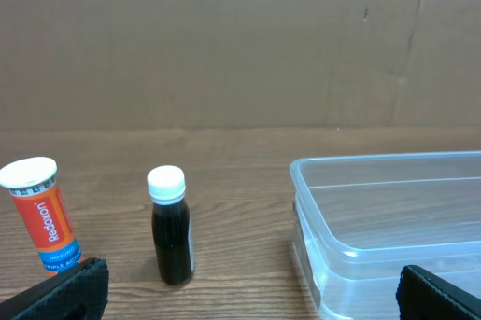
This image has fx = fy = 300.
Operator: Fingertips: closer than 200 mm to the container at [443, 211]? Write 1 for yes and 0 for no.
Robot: 0
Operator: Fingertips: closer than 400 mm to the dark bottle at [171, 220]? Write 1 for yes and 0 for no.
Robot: 1
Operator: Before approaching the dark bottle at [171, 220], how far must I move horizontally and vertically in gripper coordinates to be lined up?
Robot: left by 67 mm / down by 78 mm
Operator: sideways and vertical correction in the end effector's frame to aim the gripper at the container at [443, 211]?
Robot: right by 228 mm / down by 131 mm
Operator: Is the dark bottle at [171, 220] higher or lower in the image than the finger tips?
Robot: higher
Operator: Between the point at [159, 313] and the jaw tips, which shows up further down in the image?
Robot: the point at [159, 313]
